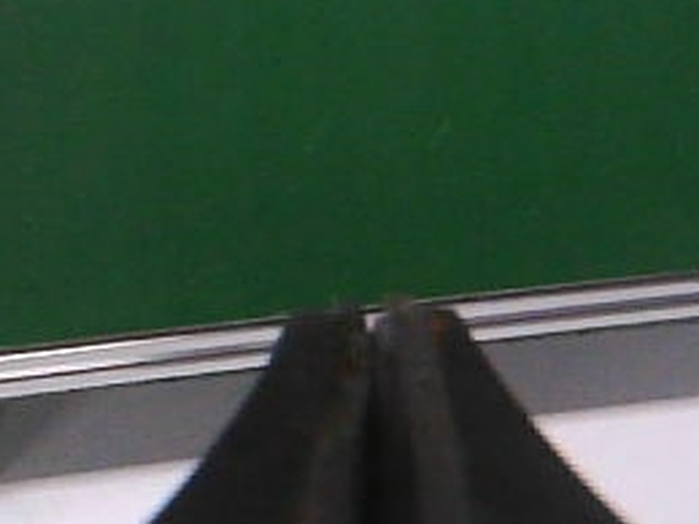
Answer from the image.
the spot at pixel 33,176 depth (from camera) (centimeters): 38.8
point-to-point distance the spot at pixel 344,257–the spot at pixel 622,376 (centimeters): 11.6
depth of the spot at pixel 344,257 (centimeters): 37.3
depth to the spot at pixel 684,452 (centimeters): 42.0
